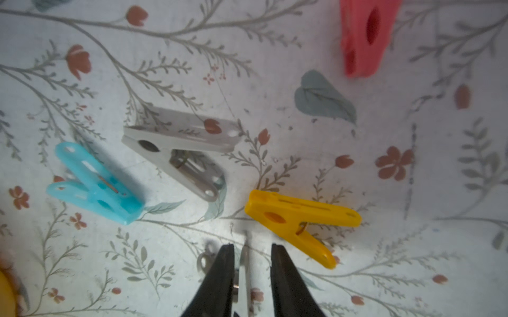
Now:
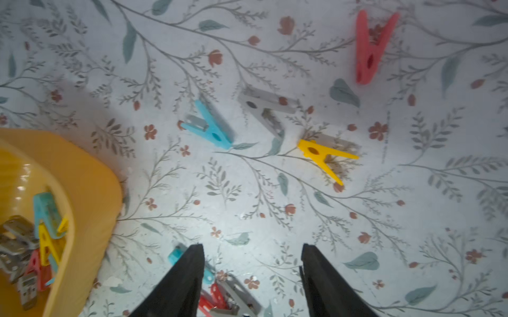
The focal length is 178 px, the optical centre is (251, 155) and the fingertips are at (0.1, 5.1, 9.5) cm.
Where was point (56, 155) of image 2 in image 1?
out of view
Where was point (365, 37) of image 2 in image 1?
out of view
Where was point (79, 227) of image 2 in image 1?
out of view
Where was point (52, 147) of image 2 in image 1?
out of view
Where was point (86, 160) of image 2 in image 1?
out of view
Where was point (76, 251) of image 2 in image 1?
out of view
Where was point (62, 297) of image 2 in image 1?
out of view
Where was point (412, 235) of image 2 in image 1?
out of view
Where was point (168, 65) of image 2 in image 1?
[8, 86]
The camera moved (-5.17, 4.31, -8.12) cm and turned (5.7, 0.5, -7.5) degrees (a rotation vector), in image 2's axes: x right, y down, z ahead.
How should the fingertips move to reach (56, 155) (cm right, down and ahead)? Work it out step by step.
Match in image 1: out of view, so can't triangulate
Depth ≈ 17.1 cm
Right of the camera = (x − centre x) × depth ÷ focal length = (56 − 251) × 17.1 ÷ 178 = -18.7 cm
Down from the camera = (y − centre y) × depth ÷ focal length = (155 − 155) × 17.1 ÷ 178 = 0.0 cm
Offset = (right, down, depth) − fingertips = (-18.7, 0.0, 17.1) − (0.1, 5.1, 9.5) = (-18.8, -5.1, 7.6) cm
Between the fingers? no
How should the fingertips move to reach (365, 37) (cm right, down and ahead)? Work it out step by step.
Match in image 1: out of view, so can't triangulate
Depth ≈ 15.0 cm
Right of the camera ≈ 9.6 cm
Down from the camera ≈ -9.3 cm
Offset = (right, down, depth) − fingertips = (9.6, -9.3, 15.0) − (0.1, 5.1, 9.5) = (9.5, -14.4, 5.5) cm
Between the fingers? no
